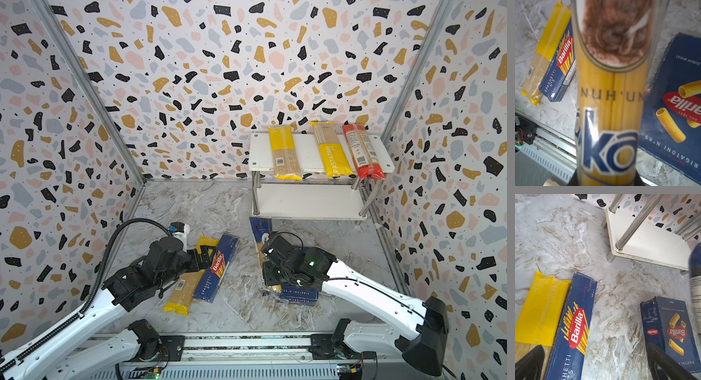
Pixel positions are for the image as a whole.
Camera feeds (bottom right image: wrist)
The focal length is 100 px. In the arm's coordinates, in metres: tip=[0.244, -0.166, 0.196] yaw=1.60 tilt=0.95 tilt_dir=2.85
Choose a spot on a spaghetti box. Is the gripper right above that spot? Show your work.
Spaghetti box: at (576, 327)
Going straight down, the gripper lands at: (568, 344)
Offset right in the picture ≈ 0.015 m
Offset up in the picture ≈ 0.031 m
Picture right, in the arm's axes = (cos(yaw), sin(yaw)) = (cos(1.60), sin(1.60)) = (-0.029, 1.000)
Picture up, in the arm's axes = (-sin(yaw), cos(yaw)) = (-1.000, -0.029)
Move = offset right × picture right + offset up × picture up = 0.015 × (-0.029, 1.000) + 0.031 × (-1.000, -0.029) = (-0.031, 0.014) m
Goal = tip + move = (0.244, -0.166) + (-0.031, 0.014) = (0.213, -0.152) m
Distance to move = √((-0.031)² + 0.014²) = 0.034 m
Lined up (within 0.02 m)? 0.034 ≥ 0.02, so no
